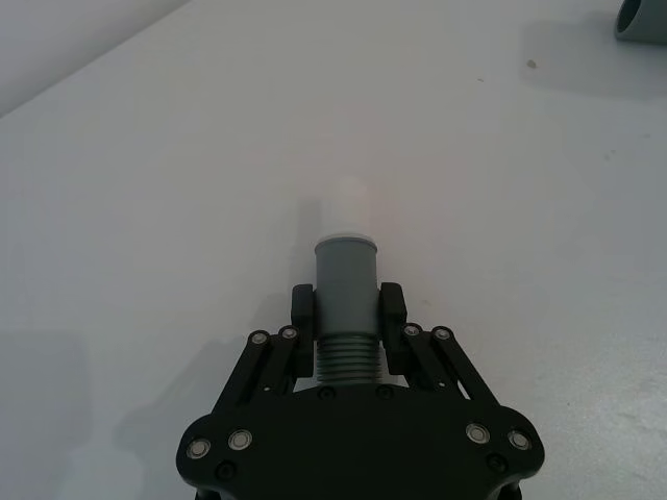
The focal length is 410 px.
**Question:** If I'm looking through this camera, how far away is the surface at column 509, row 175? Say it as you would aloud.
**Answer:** Nineteen centimetres

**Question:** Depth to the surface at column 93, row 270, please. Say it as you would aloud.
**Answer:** Nineteen centimetres

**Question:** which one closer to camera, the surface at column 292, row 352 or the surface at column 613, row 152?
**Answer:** The surface at column 292, row 352

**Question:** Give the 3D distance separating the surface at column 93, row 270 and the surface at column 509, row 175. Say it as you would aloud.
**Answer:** Twenty centimetres

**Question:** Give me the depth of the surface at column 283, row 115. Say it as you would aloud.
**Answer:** Twenty-one centimetres

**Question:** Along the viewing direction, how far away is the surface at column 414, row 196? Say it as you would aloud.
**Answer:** Nineteen centimetres

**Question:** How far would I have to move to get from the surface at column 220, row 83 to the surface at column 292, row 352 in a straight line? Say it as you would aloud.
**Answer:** Sixteen centimetres

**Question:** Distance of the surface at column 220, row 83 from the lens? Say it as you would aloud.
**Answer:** Twenty-three centimetres

